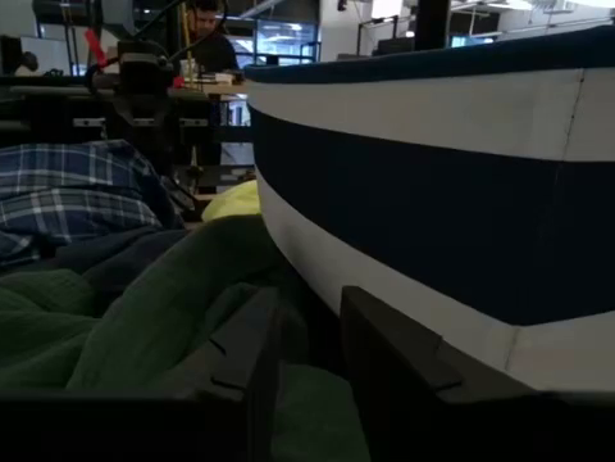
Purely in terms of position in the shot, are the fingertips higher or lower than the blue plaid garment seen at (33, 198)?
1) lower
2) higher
1) lower

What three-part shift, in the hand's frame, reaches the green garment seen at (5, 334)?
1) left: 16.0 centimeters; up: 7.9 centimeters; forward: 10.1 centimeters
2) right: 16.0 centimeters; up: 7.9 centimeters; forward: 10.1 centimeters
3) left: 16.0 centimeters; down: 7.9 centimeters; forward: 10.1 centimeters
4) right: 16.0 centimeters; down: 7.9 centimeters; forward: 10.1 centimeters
3) left: 16.0 centimeters; down: 7.9 centimeters; forward: 10.1 centimeters

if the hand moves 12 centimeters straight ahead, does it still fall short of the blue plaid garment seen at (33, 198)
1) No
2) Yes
2) Yes

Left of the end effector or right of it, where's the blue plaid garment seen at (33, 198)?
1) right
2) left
2) left

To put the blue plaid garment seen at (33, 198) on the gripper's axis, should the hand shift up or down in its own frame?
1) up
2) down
2) down

